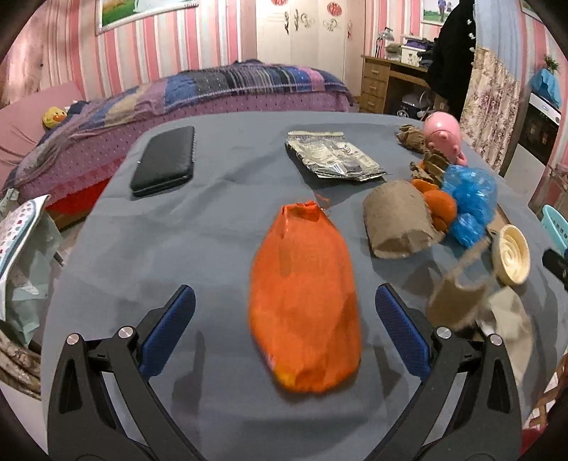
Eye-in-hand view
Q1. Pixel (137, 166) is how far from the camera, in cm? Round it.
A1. 23 cm

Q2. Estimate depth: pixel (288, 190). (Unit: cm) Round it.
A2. 21 cm

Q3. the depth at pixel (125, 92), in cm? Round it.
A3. 162 cm

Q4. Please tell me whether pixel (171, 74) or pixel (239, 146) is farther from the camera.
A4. Pixel (171, 74)

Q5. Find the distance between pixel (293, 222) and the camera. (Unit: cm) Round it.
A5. 16 cm

